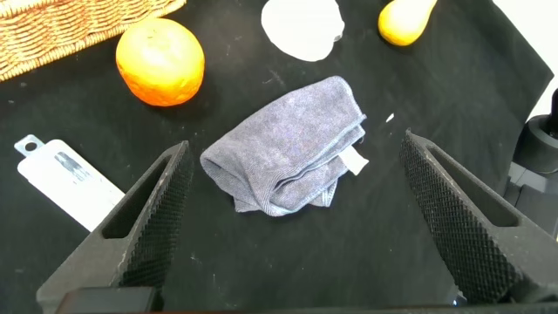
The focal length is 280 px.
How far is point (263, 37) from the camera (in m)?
0.341
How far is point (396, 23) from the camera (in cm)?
39.8
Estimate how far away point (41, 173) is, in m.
0.215
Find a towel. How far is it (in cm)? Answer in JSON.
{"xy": [288, 149], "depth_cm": 28.2}
